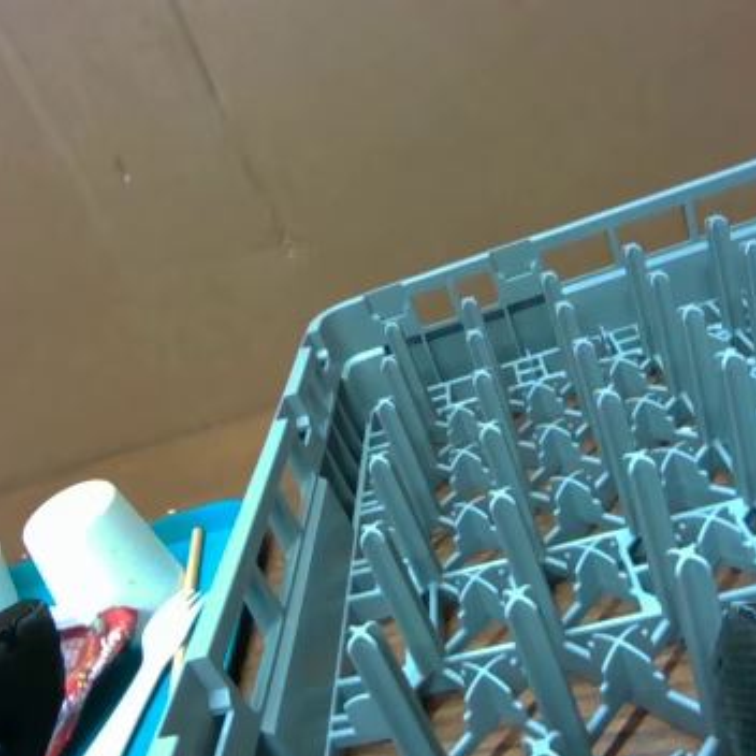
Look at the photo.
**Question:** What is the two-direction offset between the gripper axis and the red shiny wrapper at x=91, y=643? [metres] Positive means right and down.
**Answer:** (-0.167, 0.220)

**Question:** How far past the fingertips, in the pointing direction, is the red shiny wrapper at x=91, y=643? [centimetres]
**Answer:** 21.8

